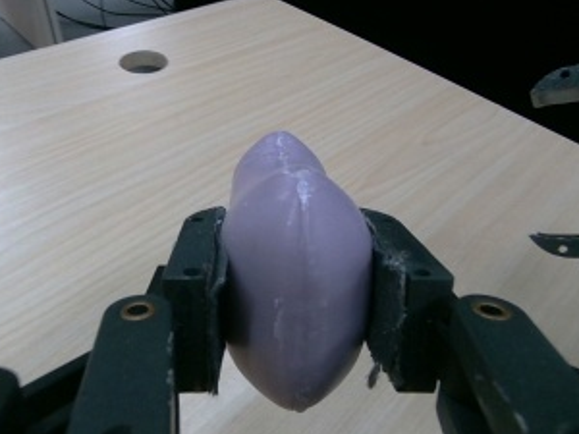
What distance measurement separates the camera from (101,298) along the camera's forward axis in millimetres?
240

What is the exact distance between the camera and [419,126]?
42.3 centimetres

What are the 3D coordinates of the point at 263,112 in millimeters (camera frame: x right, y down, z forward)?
(-26, -101, 403)

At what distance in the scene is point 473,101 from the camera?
47.4cm

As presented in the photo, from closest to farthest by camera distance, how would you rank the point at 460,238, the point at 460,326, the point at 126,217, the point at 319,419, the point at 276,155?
the point at 460,326 < the point at 276,155 < the point at 319,419 < the point at 126,217 < the point at 460,238

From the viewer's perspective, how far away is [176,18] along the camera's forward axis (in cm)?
53.4

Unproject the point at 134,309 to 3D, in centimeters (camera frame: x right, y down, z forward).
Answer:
(-2.6, 1.6, 6.9)

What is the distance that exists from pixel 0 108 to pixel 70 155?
0.099 m

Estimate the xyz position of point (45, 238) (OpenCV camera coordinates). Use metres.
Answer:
(-0.161, 0.014, 0.264)

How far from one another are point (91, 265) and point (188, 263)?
0.209 meters

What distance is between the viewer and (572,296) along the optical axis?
29.8cm

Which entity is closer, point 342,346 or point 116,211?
point 342,346

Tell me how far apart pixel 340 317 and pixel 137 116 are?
34.4 centimetres

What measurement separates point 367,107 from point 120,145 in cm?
24.6

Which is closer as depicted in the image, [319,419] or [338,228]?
[338,228]

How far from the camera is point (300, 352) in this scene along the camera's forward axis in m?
0.077

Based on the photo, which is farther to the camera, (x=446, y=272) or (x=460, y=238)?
(x=460, y=238)

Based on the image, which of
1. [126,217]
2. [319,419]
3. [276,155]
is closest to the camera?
[276,155]

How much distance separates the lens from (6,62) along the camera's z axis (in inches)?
16.03

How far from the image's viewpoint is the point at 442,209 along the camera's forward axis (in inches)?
13.42

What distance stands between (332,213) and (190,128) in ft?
1.029

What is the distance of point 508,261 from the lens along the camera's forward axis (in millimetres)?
312

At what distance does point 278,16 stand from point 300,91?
0.204 metres
